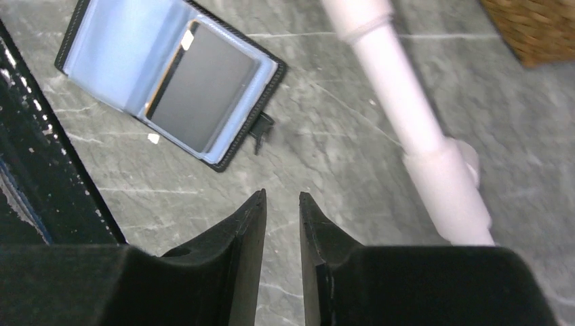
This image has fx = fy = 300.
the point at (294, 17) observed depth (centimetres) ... 22
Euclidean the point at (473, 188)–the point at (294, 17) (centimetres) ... 17
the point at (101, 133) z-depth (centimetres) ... 25
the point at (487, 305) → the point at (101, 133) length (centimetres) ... 29
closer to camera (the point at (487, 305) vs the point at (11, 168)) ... point at (487, 305)
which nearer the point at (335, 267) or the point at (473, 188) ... point at (335, 267)
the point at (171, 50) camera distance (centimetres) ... 22
